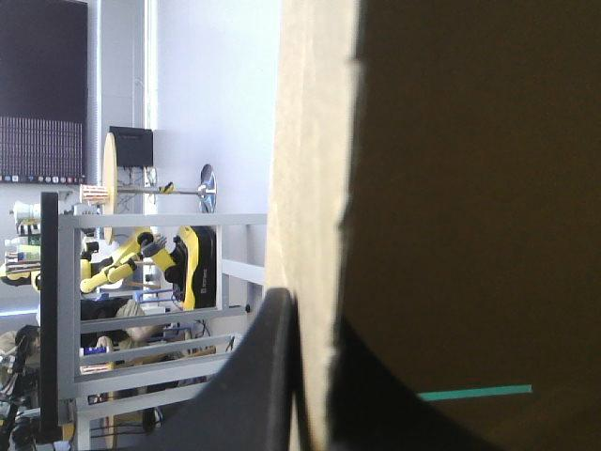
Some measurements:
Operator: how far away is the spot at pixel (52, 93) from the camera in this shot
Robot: 13.0 ft
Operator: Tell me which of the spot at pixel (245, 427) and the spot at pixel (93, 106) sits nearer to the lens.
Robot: The spot at pixel (245, 427)
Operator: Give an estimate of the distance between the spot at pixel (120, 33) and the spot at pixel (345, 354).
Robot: 15.3 ft
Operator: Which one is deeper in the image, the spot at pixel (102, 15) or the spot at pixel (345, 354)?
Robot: The spot at pixel (102, 15)
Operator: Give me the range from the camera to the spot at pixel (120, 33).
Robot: 13.7 ft
